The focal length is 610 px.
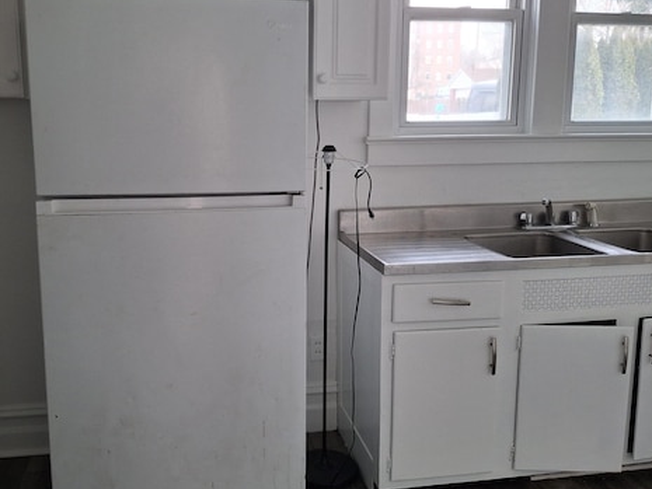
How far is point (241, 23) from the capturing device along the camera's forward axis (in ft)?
5.27

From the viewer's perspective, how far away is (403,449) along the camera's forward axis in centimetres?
213

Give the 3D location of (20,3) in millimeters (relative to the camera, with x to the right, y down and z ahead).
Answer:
(-962, -758, 1820)

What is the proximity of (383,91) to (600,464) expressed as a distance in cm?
156

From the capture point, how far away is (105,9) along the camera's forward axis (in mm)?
1513

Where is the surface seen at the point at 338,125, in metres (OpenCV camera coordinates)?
(0.05, -0.48, 2.44)

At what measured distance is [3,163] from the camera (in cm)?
221

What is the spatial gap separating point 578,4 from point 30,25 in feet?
7.34

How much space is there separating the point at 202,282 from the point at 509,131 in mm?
1629

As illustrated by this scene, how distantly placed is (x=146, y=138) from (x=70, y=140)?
0.64 feet

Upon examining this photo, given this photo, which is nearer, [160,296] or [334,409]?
[160,296]

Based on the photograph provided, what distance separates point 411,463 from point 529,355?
55cm

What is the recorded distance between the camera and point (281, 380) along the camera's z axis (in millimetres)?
1804

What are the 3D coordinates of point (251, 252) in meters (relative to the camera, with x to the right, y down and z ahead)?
(-0.21, 0.02, 1.71)

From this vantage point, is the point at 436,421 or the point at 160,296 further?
the point at 436,421

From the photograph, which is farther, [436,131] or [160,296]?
[436,131]

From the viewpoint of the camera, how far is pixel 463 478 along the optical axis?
2.22 meters

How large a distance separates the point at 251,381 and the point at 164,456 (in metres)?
0.32

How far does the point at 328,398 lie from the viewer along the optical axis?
2.65 m

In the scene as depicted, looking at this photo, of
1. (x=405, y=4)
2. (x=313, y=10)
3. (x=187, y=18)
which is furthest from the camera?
(x=405, y=4)

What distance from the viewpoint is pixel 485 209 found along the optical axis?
262cm

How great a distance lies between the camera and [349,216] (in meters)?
2.50

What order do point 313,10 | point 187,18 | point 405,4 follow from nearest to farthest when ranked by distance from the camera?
point 187,18
point 313,10
point 405,4
